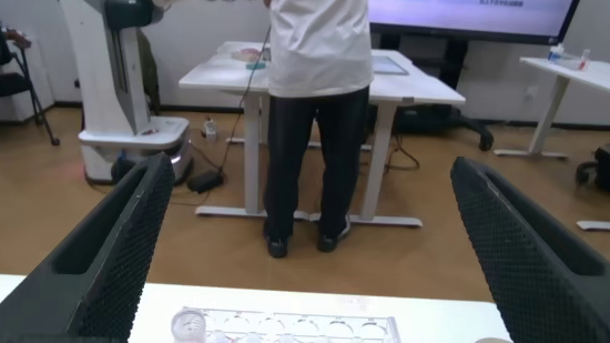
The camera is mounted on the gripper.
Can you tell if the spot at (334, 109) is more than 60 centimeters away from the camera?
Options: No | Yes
Yes
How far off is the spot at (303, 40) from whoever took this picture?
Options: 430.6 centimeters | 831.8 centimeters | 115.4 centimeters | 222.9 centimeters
115.4 centimeters
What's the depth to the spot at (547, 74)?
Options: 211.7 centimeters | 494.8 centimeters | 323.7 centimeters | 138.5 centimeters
323.7 centimeters
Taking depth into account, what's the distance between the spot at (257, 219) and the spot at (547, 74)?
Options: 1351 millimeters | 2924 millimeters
2924 millimeters
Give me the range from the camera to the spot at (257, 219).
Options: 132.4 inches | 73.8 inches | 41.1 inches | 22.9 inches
73.8 inches
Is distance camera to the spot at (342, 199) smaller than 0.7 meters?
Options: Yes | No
No
